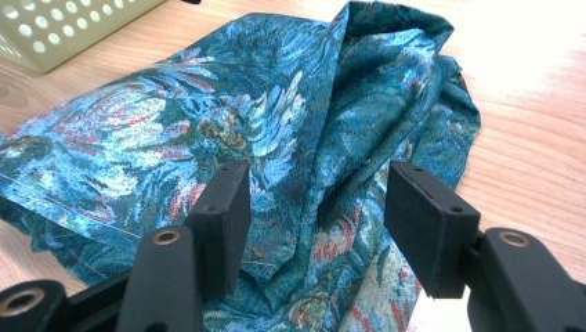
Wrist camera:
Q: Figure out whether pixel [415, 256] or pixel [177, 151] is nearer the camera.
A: pixel [415, 256]
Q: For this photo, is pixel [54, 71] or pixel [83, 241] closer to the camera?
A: pixel [83, 241]
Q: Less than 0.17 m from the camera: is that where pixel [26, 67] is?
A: no
